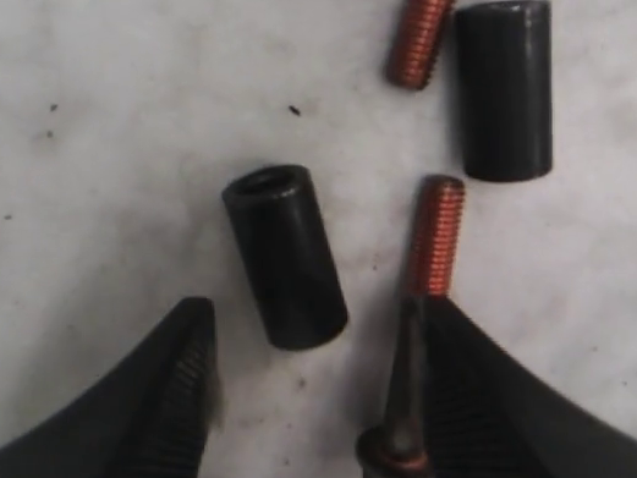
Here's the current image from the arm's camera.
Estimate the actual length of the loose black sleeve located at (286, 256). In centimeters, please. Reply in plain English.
End to end, the loose black sleeve located at (286, 256) spans about 3.9 cm.

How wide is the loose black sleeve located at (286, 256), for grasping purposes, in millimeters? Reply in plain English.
The true width of the loose black sleeve located at (286, 256) is 17 mm.

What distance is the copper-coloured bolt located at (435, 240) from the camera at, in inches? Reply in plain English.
The range from the camera to the copper-coloured bolt located at (435, 240) is 5.2 in.

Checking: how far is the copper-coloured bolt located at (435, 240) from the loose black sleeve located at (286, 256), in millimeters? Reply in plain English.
Measured point to point, the copper-coloured bolt located at (435, 240) and the loose black sleeve located at (286, 256) are 35 mm apart.

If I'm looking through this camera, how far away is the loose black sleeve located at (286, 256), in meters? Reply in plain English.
From the viewpoint of this photo, the loose black sleeve located at (286, 256) is 0.118 m away.

